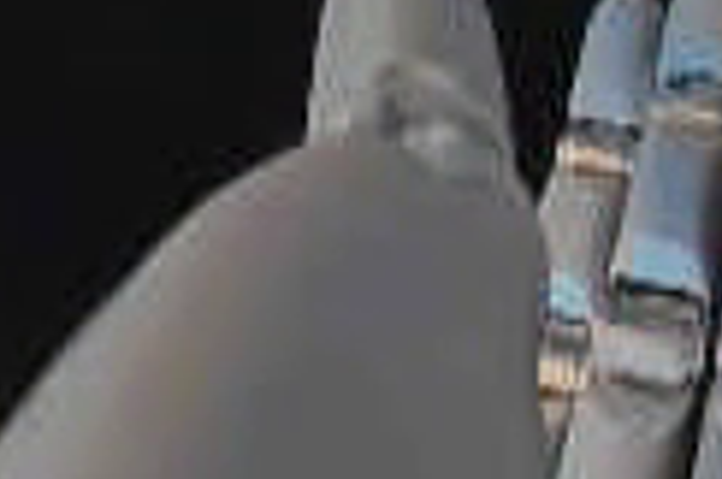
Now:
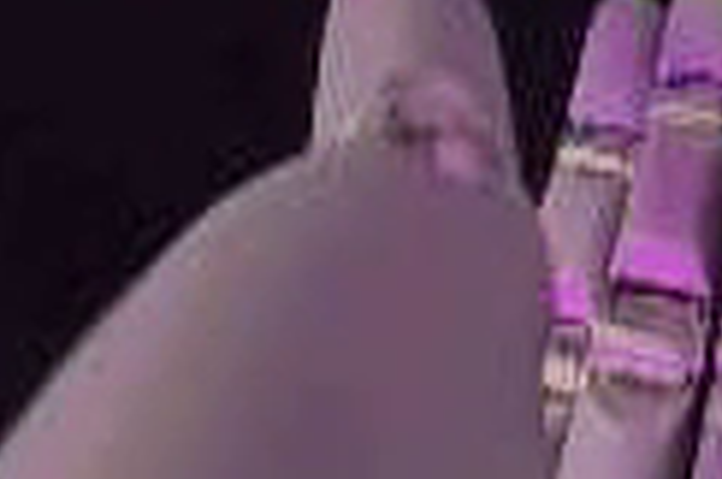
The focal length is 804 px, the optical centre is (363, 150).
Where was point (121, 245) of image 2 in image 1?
[124, 229]
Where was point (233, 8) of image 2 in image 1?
out of view
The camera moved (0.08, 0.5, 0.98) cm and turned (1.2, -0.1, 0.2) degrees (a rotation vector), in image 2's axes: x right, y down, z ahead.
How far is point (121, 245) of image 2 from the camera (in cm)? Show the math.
Same point in image 1: (124, 229)
Lens distortion: too large to triangulate
Depth by eye ≈ 63.1 cm
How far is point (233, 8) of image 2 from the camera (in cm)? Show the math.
Same point in image 1: out of view, so can't triangulate
Depth by eye ≈ 66.5 cm
